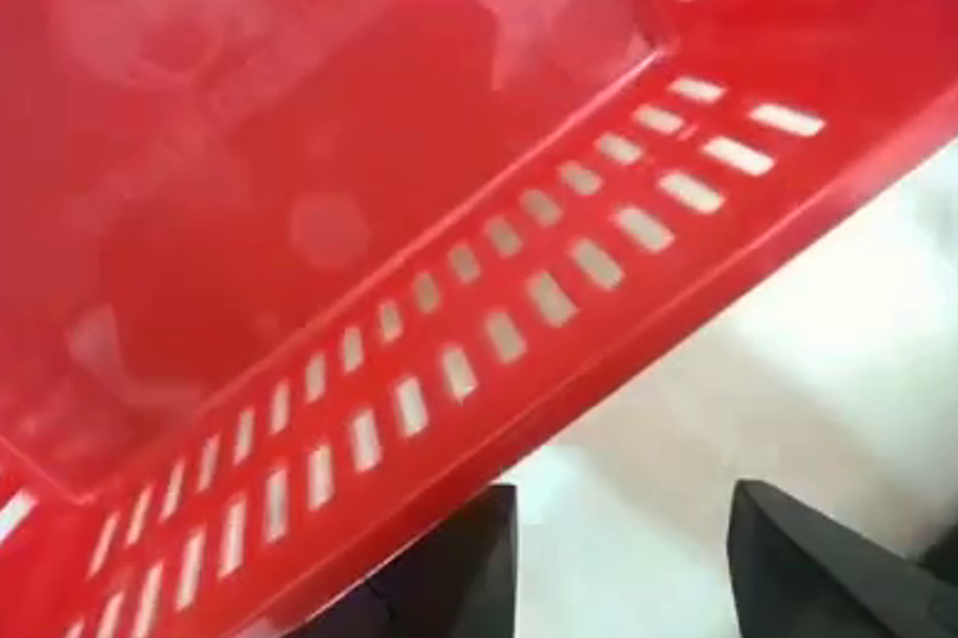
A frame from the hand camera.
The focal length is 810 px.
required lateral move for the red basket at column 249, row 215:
left
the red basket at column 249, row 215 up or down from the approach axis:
up
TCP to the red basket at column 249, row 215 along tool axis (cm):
3.0
